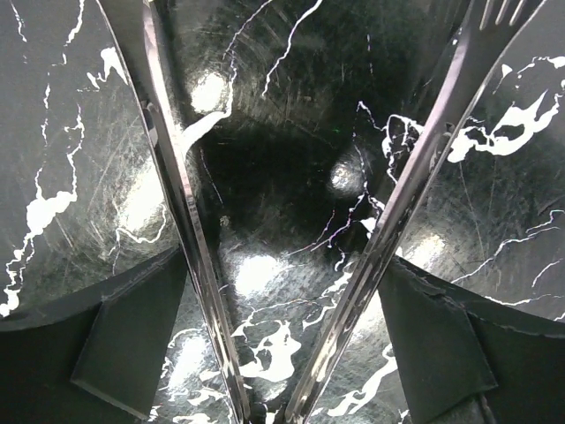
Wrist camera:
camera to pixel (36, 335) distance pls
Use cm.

6.0 cm

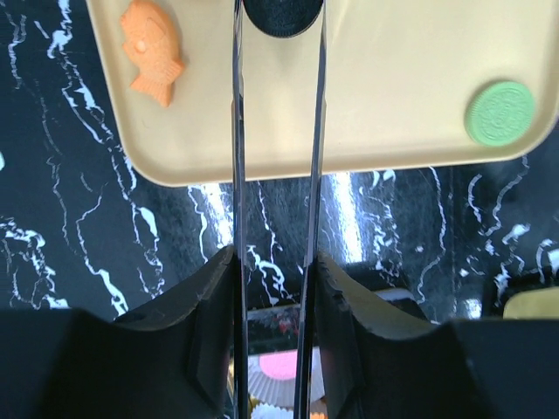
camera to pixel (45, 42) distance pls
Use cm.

23.0 cm

